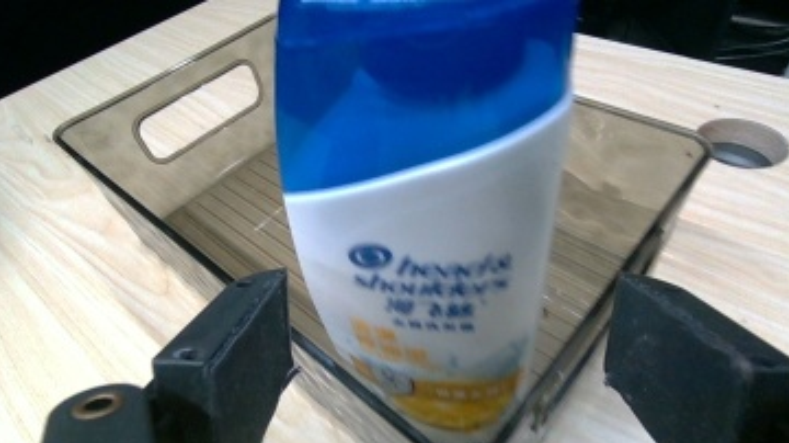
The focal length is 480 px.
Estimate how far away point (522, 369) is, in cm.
13.3
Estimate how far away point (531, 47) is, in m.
0.075
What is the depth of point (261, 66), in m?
0.308
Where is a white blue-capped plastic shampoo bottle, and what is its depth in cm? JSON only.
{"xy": [424, 93], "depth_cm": 7.6}
